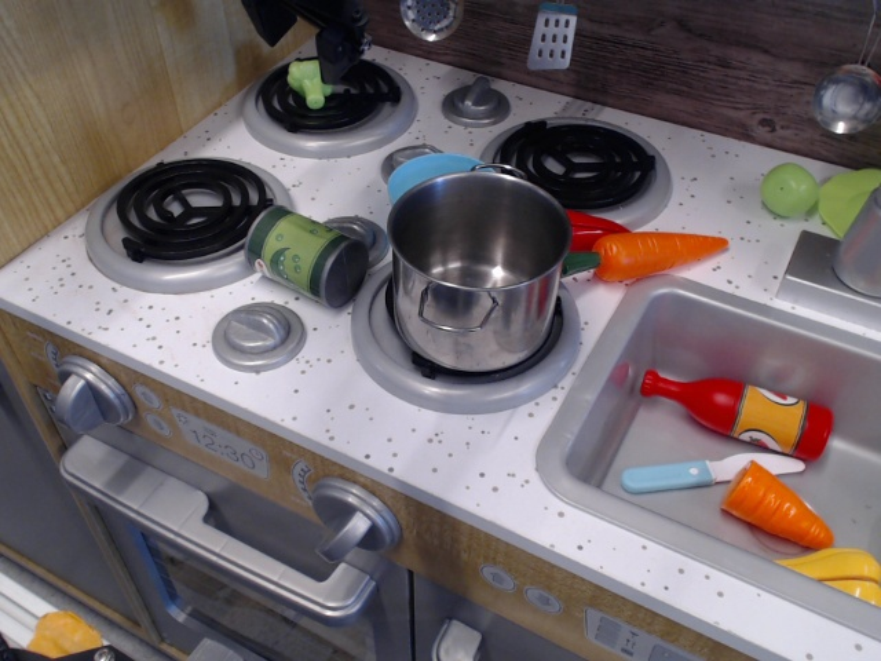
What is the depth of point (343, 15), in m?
0.457
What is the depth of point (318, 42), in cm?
47.6
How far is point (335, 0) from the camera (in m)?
0.460
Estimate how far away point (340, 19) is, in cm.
45.6
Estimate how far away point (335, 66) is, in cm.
49.0
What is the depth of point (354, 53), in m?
0.479
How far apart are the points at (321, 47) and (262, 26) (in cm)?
6.0
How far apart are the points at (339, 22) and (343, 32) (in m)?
0.012
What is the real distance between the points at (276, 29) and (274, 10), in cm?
1.5
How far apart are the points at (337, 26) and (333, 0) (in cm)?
1.4
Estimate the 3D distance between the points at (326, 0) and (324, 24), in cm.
1.8
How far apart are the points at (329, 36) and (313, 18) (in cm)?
2.0
